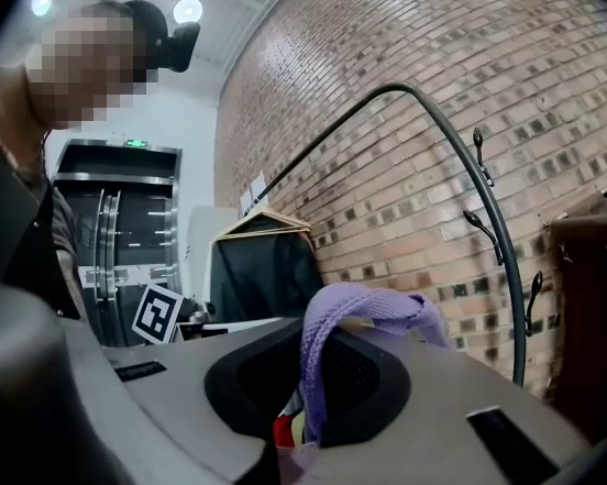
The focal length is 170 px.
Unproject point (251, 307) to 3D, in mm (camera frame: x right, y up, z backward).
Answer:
(-214, -266, -654)

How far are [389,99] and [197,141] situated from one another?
299.4 cm

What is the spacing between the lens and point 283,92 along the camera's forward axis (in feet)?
3.22

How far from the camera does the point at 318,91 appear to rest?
2.421 ft

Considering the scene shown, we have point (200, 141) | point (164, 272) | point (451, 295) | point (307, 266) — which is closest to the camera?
point (451, 295)

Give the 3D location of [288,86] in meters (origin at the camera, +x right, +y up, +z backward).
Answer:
(-0.130, 1.150, -0.935)

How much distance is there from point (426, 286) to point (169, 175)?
3.03 meters

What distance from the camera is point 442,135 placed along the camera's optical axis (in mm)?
376

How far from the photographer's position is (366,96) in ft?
1.13

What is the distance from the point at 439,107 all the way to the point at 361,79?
0.41 meters

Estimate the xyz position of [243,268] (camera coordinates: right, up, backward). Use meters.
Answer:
(-0.258, -0.115, -0.701)

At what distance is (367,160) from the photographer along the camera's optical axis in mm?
589

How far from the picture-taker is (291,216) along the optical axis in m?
0.96

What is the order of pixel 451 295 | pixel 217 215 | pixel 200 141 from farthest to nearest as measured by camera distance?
pixel 200 141, pixel 217 215, pixel 451 295

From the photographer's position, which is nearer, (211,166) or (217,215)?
(217,215)

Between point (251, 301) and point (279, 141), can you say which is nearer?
point (251, 301)

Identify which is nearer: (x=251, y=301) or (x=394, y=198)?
(x=394, y=198)

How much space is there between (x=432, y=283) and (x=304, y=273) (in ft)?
1.64

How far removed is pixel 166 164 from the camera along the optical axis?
196.3 centimetres

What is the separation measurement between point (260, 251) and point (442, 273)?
0.71 m

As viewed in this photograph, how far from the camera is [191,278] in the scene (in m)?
1.40

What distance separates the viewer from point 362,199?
0.63 m

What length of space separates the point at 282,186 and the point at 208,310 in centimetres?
91.6
